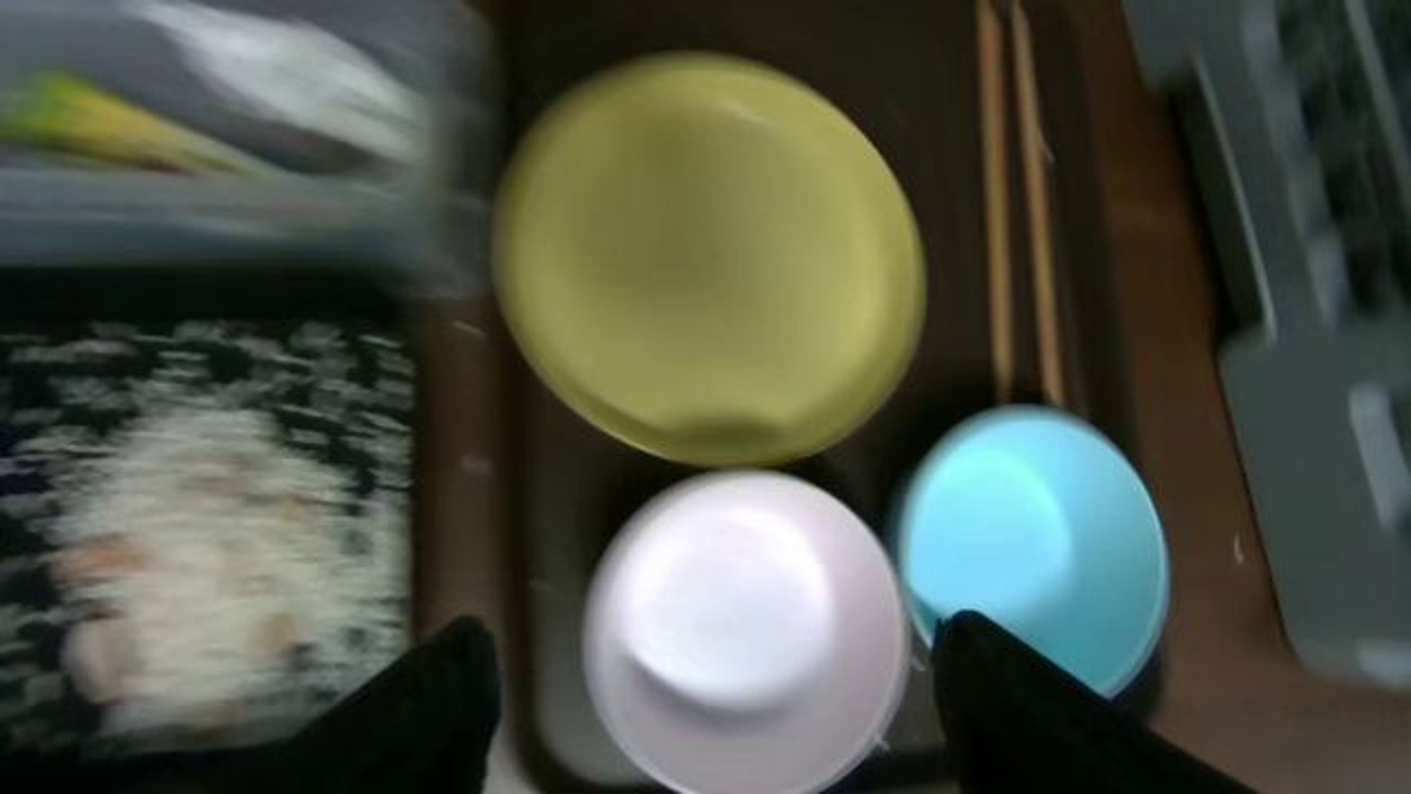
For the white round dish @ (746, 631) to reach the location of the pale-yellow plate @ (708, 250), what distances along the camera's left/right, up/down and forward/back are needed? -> 0.016 meters left, 0.168 meters up, 0.023 meters forward.
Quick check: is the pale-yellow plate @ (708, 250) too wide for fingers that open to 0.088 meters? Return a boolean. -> True
